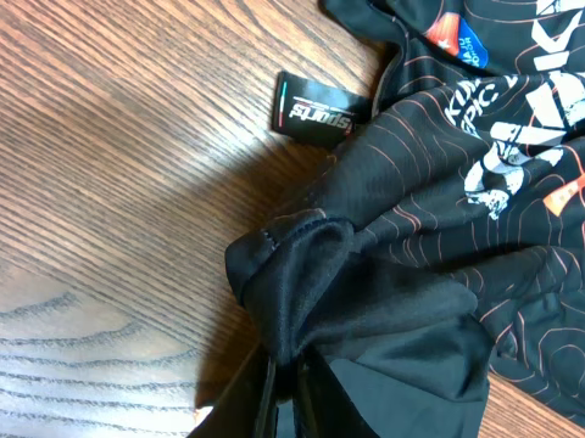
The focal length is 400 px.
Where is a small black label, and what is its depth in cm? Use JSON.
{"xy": [321, 111], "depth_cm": 19.7}
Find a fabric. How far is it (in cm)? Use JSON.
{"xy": [467, 254], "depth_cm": 21.9}
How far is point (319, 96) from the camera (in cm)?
19.7
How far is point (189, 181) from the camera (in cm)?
18.3
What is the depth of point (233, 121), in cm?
18.7
